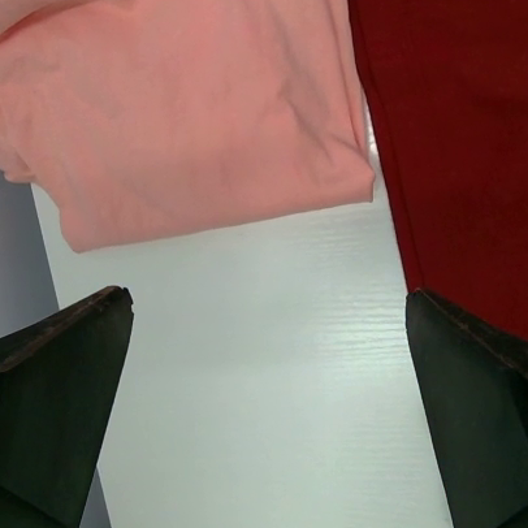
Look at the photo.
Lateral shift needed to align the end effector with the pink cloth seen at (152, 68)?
left by 6.5 centimeters

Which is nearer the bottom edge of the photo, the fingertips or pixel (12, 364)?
pixel (12, 364)

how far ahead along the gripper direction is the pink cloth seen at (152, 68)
roughly 16.4 centimeters

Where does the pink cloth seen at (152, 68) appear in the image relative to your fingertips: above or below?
above

